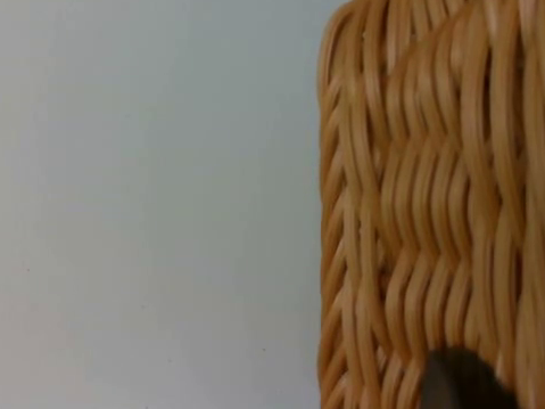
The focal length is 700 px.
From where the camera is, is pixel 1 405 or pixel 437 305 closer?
pixel 437 305

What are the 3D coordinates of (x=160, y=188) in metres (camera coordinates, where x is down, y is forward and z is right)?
(-0.006, 0.262, -0.042)

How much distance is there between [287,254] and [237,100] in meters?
0.067

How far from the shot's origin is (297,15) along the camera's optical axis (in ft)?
0.987

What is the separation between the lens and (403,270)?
127 millimetres

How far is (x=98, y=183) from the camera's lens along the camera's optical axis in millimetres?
248

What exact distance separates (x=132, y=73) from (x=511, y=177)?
184 millimetres

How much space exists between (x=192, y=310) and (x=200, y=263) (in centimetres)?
1.8

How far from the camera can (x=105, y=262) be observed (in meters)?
0.249

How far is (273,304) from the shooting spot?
11.37 inches

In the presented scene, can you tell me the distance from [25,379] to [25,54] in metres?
0.109

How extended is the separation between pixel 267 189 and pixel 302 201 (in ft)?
0.060

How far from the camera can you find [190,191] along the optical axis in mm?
269

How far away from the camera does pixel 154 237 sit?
260 millimetres

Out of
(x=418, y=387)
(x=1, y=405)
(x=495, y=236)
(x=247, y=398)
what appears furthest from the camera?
(x=247, y=398)

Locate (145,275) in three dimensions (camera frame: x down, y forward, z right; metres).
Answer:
(0.026, 0.257, -0.047)

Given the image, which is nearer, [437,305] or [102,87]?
[437,305]

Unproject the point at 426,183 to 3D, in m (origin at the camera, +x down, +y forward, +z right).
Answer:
(-0.003, 0.119, 0.026)

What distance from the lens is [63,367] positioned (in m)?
0.239

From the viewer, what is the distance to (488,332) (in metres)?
0.103

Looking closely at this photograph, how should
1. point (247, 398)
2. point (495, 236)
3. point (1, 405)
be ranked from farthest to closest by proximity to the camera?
point (247, 398), point (1, 405), point (495, 236)

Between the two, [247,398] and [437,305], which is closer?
[437,305]

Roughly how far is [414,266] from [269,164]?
0.169m
